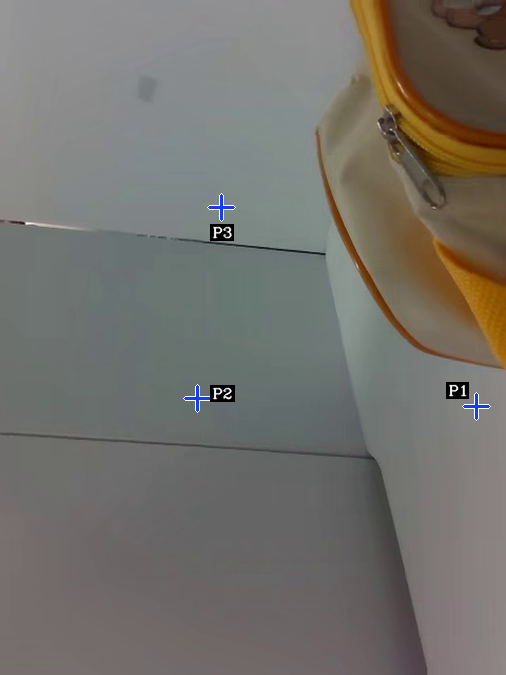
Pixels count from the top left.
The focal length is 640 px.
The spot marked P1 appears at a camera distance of 41.1 cm.
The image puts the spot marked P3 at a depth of 91.9 cm.
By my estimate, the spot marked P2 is 66.9 cm from the camera.
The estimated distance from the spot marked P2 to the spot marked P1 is 32.8 cm.
